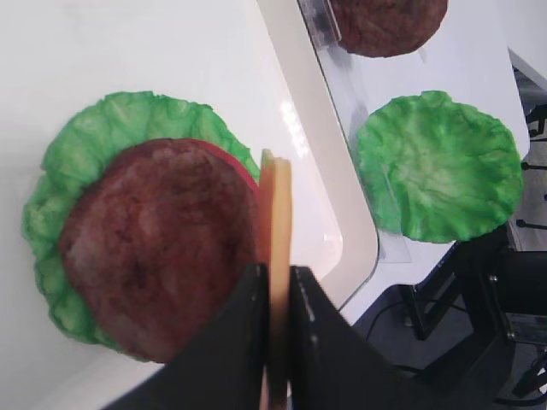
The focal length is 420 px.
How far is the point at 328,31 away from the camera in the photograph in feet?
0.957

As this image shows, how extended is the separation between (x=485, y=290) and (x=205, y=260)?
359 mm

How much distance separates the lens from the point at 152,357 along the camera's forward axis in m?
0.156

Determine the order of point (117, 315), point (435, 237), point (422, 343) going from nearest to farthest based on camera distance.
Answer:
1. point (117, 315)
2. point (435, 237)
3. point (422, 343)

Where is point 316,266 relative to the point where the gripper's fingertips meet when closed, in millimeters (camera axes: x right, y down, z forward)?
(27, 26, 159)

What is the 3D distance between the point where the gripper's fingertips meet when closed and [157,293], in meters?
0.059

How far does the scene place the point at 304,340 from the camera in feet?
0.263

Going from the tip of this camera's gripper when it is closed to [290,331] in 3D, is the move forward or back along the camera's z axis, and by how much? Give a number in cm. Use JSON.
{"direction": "back", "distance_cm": 2.6}

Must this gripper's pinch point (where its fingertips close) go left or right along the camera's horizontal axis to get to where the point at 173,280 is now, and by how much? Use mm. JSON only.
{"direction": "left", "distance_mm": 40}

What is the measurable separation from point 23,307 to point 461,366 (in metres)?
0.406

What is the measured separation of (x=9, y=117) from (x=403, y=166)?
0.803 feet

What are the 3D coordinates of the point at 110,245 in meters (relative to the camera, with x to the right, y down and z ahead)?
(-0.058, 0.021, 0.150)

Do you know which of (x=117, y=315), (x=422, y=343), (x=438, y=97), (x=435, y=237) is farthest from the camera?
(x=422, y=343)

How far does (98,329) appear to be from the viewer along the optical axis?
0.158m

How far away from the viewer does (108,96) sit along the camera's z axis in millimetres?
175

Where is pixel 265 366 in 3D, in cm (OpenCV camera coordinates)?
(-0.2, 4.2, 9.8)

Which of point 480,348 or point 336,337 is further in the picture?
point 480,348

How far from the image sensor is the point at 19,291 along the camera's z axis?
0.167m

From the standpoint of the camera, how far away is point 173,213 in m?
0.166

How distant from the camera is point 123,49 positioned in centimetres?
20.6

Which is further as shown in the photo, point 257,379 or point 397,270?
point 397,270

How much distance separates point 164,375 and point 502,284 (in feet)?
1.457

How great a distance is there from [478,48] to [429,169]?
0.998 feet

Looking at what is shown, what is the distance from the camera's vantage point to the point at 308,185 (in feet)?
0.924

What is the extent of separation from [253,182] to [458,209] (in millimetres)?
172

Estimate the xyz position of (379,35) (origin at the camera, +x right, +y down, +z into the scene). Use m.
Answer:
(0.069, -0.099, 0.278)
